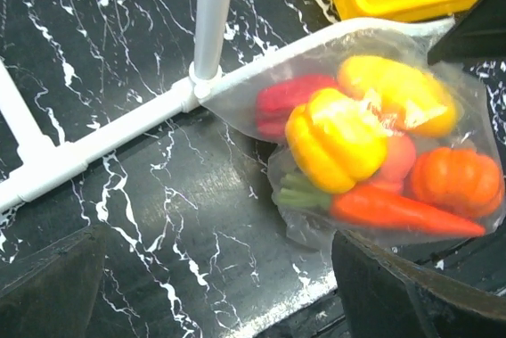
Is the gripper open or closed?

The gripper is open.

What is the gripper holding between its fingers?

Nothing visible

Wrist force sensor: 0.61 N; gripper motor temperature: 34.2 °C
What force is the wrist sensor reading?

0.61 N

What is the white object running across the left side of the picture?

A frame of white pipes

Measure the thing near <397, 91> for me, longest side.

4.5 inches

